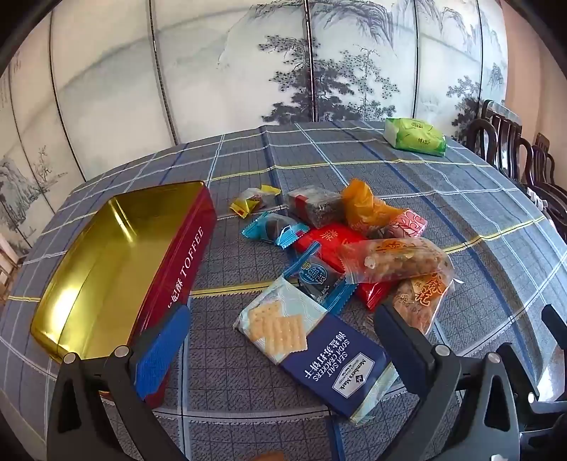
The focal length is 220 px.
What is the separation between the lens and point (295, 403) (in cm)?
11.7

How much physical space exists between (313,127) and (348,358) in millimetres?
552

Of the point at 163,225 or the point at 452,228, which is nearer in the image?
the point at 452,228

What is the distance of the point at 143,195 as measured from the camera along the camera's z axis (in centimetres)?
25.6

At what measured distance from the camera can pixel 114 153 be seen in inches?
24.25

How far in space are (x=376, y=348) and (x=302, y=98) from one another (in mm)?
745

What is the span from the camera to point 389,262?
5.95 inches

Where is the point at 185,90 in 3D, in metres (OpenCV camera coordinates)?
(-0.318, -0.495, 0.541)

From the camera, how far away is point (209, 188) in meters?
0.321

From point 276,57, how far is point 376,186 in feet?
1.872

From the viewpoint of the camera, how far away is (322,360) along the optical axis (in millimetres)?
124

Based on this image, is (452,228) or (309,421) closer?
(309,421)

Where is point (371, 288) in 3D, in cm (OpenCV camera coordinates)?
(7.1, 3.7, 15.9)

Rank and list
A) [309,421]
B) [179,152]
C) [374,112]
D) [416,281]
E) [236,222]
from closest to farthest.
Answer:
[309,421]
[416,281]
[236,222]
[179,152]
[374,112]

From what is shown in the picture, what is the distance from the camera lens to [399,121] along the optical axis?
37.4cm

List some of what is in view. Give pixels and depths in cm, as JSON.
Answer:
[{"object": "green packet", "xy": [414, 136], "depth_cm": 36.2}, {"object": "blue soda cracker pack", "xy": [315, 354], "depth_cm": 12.8}, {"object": "orange packet", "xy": [365, 205], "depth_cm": 19.2}, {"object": "red packet", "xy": [340, 248], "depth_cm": 18.1}, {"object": "open red toffee tin", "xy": [117, 269], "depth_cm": 21.5}]

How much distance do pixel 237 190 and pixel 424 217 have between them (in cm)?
26.0

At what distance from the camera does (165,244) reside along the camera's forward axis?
9.43 inches
